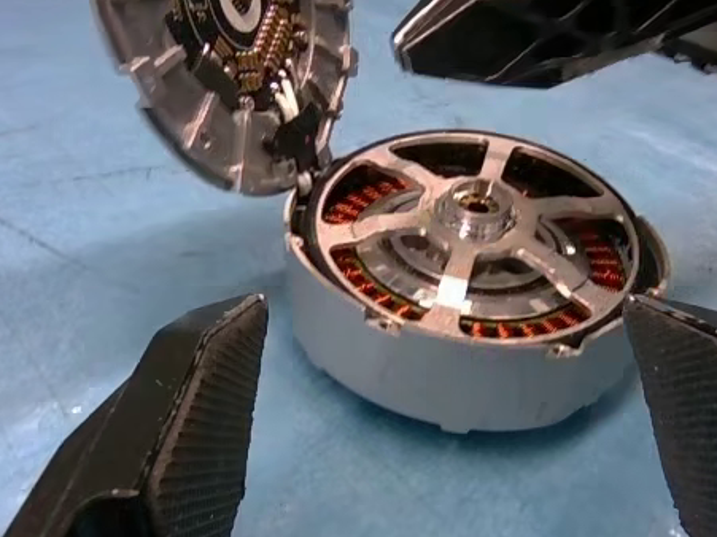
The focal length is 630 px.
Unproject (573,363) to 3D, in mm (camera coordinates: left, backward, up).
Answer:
(-44, -127, -19)

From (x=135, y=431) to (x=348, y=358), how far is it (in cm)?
7.1

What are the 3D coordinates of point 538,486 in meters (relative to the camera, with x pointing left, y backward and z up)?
(-0.039, -0.134, -0.047)

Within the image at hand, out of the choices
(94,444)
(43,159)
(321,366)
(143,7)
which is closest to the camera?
(94,444)

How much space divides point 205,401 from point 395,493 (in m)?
0.066

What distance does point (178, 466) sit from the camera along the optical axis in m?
0.069

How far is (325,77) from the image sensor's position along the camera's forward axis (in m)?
0.166

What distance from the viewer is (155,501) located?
6.3 cm

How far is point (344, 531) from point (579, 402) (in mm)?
58

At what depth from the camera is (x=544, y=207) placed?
6.28 inches

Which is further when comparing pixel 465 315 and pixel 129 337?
pixel 129 337

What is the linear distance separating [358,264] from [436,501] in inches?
2.09

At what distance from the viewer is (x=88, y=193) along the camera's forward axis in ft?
0.692

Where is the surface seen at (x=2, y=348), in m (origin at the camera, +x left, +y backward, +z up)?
(0.084, -0.152, -0.019)

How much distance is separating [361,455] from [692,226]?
0.572 ft

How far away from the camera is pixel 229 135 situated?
0.141m

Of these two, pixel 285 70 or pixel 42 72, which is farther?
pixel 42 72

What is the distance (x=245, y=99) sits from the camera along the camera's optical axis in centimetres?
14.5

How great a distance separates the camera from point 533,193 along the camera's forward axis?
0.546 feet

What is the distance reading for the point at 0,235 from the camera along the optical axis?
18.8 cm

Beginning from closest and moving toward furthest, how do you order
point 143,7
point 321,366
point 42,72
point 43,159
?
point 143,7 < point 321,366 < point 43,159 < point 42,72

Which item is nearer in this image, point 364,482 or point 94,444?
point 94,444

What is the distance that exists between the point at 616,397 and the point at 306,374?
80 mm
